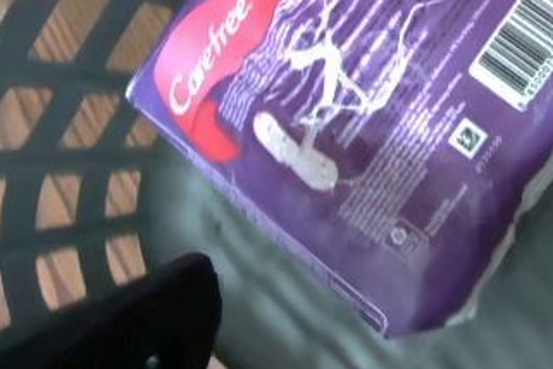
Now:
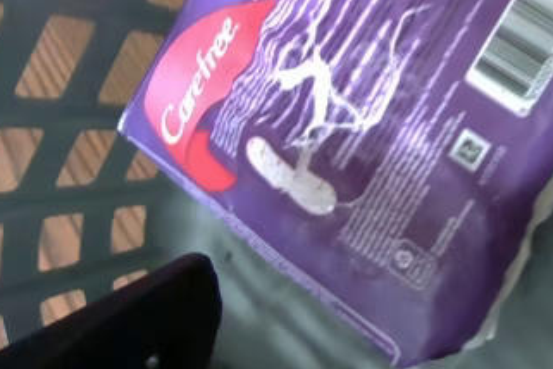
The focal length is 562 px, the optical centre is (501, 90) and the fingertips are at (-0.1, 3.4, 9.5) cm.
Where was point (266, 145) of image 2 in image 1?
[273, 121]
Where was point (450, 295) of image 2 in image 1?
[439, 272]
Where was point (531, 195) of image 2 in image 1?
[521, 184]
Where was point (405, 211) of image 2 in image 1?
[403, 191]
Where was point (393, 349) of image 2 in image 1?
[382, 319]
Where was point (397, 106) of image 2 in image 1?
[401, 92]
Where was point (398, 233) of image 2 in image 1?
[395, 212]
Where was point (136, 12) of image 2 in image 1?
out of view
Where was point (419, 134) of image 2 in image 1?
[421, 120]
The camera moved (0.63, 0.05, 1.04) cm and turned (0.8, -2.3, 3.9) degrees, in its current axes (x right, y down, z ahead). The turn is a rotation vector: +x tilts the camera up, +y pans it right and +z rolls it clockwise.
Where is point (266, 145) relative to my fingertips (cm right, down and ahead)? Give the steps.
Match in image 1: (273, 121)
Lens distortion: small
With the camera's turn undone = (273, 121) rotated by (-0.8, 2.3, -3.9) degrees = (301, 143)
Shift in x = 301 - 266 = 35 px
Pixels from centre = 301 - 501 = -200 px
Depth = (focal length * move right - pixels from centre * move ahead) / shift = (562 * 0.63 - (-200) * 1.04) / 35 = (354.06 - (-208)) / 35 = 562.06 / 35 = 16.1 cm
Right of the camera = (x - centre x) * depth / focal length = (266 - 501) * 16.1 / 562 = -6.7 cm
Down from the camera = (y - centre y) * depth / focal length = (145 - 90) * 16.1 / 562 = 1.6 cm
Offset = (right, down, depth) - fingertips = (-6.7, 1.6, 16.1) - (-0.1, 3.4, 9.5) = (-6.6, -1.8, 6.6) cm
Between the fingers? no
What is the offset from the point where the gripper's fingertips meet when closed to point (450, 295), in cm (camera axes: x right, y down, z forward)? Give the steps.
Match in image 1: (439, 272)
Lens distortion: small
With the camera's turn undone = (439, 272) rotated by (-0.8, 2.3, -3.9) degrees = (474, 283)
Shift in x = 474 - 450 = 24 px
Pixels from centre = 474 - 501 = -27 px
Depth = (focal length * move right - pixels from centre * move ahead) / shift = (562 * 0.63 - (-27) * 1.04) / 24 = (354.06 - (-28.08)) / 24 = 382.14 / 24 = 15.9 cm
Right of the camera = (x - centre x) * depth / focal length = (450 - 501) * 15.9 / 562 = -1.4 cm
Down from the camera = (y - centre y) * depth / focal length = (295 - 90) * 15.9 / 562 = 5.8 cm
Offset = (right, down, depth) - fingertips = (-1.4, 5.8, 15.9) - (-0.1, 3.4, 9.5) = (-1.3, 2.4, 6.4) cm
Between the fingers? no
